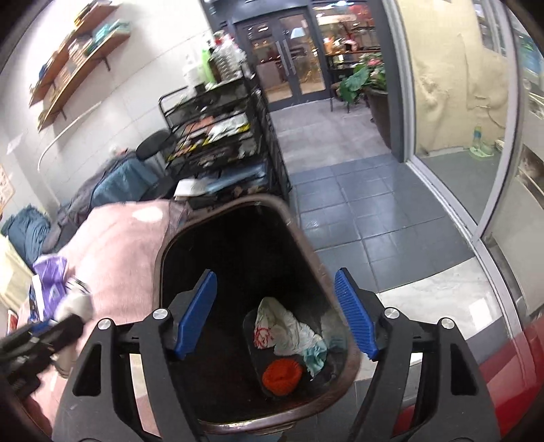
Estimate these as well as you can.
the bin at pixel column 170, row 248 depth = 30 cm
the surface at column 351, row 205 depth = 120 cm
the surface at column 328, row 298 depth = 18 cm
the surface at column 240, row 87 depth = 62 cm
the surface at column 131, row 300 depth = 21 cm
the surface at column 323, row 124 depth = 252 cm
